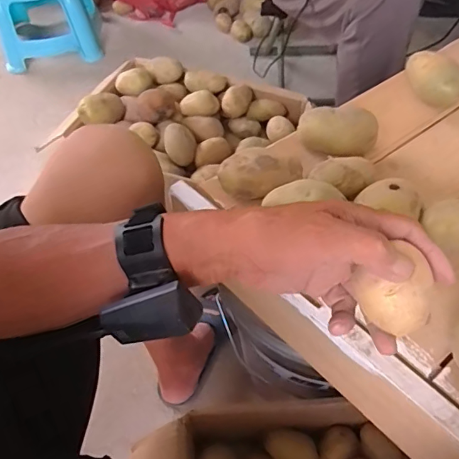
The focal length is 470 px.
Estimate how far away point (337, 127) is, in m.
0.504
